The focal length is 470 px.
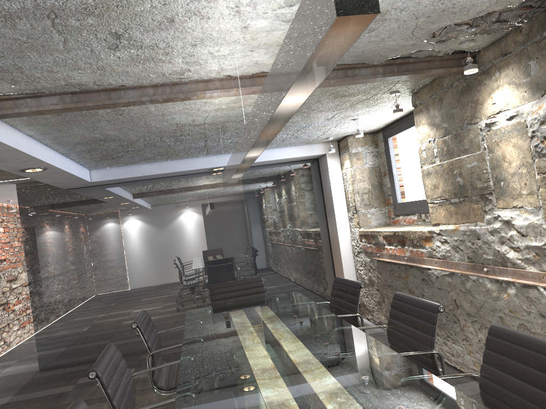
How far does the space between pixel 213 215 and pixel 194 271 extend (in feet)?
2.33

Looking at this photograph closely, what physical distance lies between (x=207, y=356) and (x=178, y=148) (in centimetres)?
276

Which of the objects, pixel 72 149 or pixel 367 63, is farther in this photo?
pixel 72 149

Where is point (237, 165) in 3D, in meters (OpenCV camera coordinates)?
(-0.19, -0.21, 2.54)

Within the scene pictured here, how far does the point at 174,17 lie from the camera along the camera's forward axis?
182 centimetres

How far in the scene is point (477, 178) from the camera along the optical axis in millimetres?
2994

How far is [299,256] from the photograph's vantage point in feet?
19.3

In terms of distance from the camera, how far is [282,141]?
16.9 ft

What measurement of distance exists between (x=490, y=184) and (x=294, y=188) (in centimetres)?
323

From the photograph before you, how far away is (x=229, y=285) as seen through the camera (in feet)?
13.6

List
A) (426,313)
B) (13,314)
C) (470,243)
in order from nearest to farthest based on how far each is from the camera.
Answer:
(426,313)
(470,243)
(13,314)

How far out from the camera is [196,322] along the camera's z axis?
320 cm

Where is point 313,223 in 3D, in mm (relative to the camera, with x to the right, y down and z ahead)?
(513, 238, 5946)

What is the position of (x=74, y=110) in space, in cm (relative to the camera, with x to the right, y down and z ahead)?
(-107, -51, 255)

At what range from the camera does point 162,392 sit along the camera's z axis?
279 cm

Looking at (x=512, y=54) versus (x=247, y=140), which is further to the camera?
(x=512, y=54)

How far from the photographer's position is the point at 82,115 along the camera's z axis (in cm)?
300

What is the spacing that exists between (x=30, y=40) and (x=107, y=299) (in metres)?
4.21

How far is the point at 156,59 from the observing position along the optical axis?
87.8 inches

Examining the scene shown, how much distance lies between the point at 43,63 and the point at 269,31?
3.28 ft

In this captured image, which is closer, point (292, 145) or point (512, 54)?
point (512, 54)

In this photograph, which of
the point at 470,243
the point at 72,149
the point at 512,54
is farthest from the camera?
the point at 72,149

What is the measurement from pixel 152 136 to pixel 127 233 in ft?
6.77
